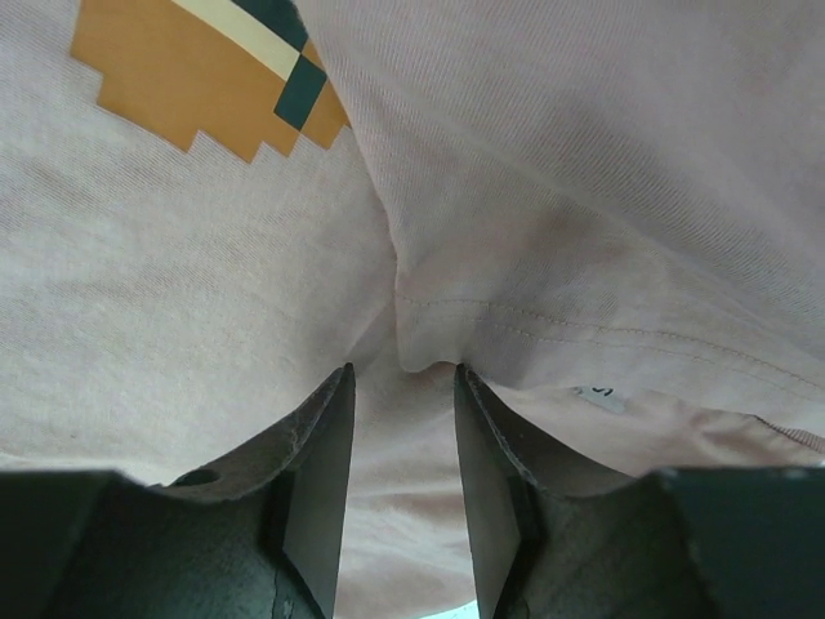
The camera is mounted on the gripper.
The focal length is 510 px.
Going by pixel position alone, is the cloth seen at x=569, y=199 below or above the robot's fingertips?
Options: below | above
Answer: above
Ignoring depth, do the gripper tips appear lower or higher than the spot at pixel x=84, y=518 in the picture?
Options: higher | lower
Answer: higher
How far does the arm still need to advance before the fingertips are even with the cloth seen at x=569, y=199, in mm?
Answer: 15 millimetres
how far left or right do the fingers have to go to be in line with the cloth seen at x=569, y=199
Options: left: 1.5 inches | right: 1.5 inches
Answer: right: 1.5 inches
